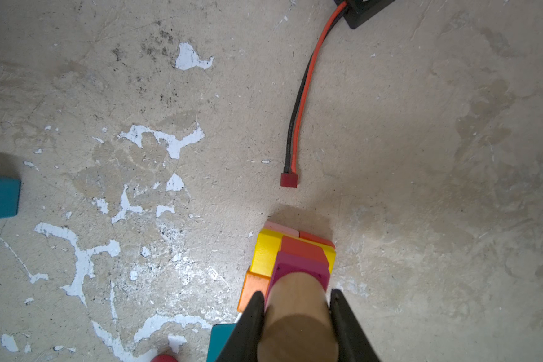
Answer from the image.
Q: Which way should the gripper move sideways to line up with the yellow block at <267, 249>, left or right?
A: left
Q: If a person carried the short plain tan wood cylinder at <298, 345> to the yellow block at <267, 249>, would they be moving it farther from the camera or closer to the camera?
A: farther
